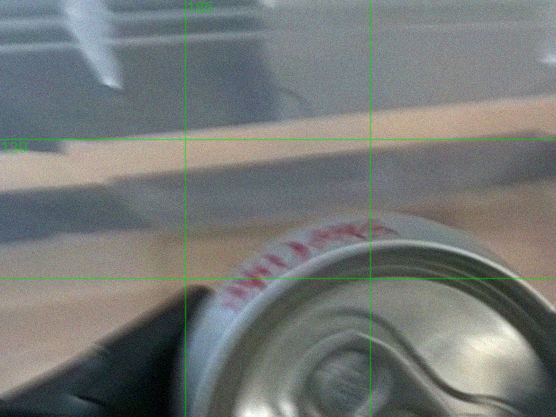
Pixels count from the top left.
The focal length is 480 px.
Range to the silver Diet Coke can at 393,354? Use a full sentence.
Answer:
The picture puts the silver Diet Coke can at 393,354 at a depth of 7.2 centimeters.
